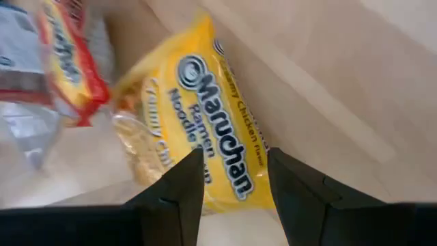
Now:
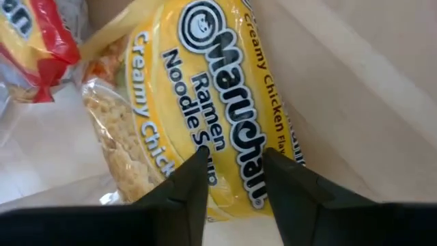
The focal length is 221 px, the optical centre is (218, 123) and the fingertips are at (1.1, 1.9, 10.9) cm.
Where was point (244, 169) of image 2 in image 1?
[229, 171]
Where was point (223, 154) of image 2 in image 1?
[214, 160]
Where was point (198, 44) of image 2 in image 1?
[190, 84]
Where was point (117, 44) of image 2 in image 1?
[136, 85]
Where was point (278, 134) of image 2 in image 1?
[254, 143]
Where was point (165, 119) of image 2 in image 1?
[173, 137]
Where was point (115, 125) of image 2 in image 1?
[137, 144]
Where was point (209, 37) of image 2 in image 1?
[197, 79]
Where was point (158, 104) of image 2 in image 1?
[167, 126]
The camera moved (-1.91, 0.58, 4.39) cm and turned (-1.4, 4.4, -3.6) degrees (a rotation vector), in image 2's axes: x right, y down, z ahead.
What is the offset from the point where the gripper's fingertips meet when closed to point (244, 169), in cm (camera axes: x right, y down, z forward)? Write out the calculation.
Same point in image 1: (229, 171)
Lens distortion: small
Corrected for the turn = (229, 171) rotated by (1.4, -4.4, 3.6) degrees = (209, 165)
Shift in x = 209 - 244 = -35 px
Pixels from centre = 209 - 218 = -9 px
Depth = (focal length × move right - pixels from centre × move ahead) / shift = (221 × (-1.91) - (-9) × 4.39) / (-35) = (-422.11 - (-39.51)) / (-35) = -382.6 / (-35) = 10.9 cm
Right of the camera = (x - centre x) × depth / focal length = (244 - 218) × 10.9 / 221 = 1.3 cm
Down from the camera = (y - centre y) × depth / focal length = (169 - 123) × 10.9 / 221 = 2.3 cm
From the fingertips = (right, down, depth) - fingertips = (1.3, 2.3, 10.9) - (1.1, 1.9, 10.9) = (0.2, 0.4, 0.0) cm
Between the fingers? yes
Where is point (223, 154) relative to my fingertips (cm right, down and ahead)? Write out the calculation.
Same point in image 1: (214, 160)
Lens distortion: small
Corrected for the turn = (214, 160) rotated by (1.4, -4.4, 3.6) degrees = (195, 154)
Shift in x = 195 - 223 = -28 px
Pixels from centre = 195 - 218 = -23 px
Depth = (focal length × move right - pixels from centre × move ahead) / shift = (221 × (-1.91) - (-23) × 4.39) / (-28) = (-422.11 - (-100.97)) / (-28) = -321.14 / (-28) = 11.5 cm
Right of the camera = (x - centre x) × depth / focal length = (223 - 218) × 11.5 / 221 = 0.3 cm
Down from the camera = (y - centre y) × depth / focal length = (154 - 123) × 11.5 / 221 = 1.6 cm
From the fingertips = (right, down, depth) - fingertips = (0.3, 1.6, 11.5) - (1.1, 1.9, 10.9) = (-0.8, -0.3, 0.6) cm
Between the fingers? maybe
